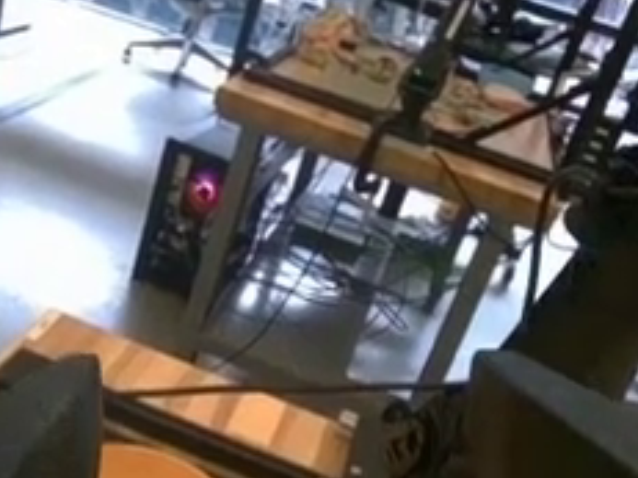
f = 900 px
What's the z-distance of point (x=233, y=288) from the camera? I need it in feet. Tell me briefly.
The z-distance from the camera to point (x=233, y=288) is 8.9 ft.

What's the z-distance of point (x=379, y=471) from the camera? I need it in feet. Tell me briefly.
The z-distance from the camera to point (x=379, y=471) is 2.6 ft.

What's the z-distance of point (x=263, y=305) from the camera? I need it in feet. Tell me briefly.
The z-distance from the camera to point (x=263, y=305) is 8.9 ft.

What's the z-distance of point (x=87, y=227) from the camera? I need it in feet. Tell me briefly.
The z-distance from the camera to point (x=87, y=227) is 9.6 ft.

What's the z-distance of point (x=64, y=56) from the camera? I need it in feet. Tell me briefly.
The z-distance from the camera to point (x=64, y=56) is 14.6 ft.

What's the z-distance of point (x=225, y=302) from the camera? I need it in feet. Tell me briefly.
The z-distance from the camera to point (x=225, y=302) is 8.8 ft.

